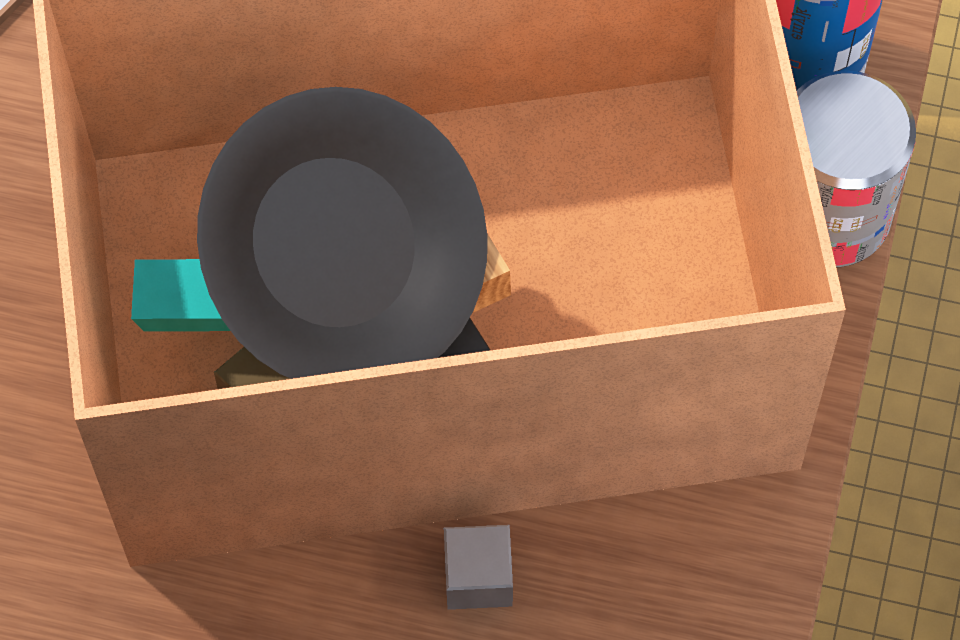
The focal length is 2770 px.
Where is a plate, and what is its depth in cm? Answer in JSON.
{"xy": [341, 234], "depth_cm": 146.5}
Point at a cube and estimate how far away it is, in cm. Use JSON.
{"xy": [478, 567], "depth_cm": 150.1}
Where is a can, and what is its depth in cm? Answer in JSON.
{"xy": [857, 156], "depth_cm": 151.8}
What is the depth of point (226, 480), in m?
1.443
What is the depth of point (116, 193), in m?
1.631
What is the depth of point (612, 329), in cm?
159.4
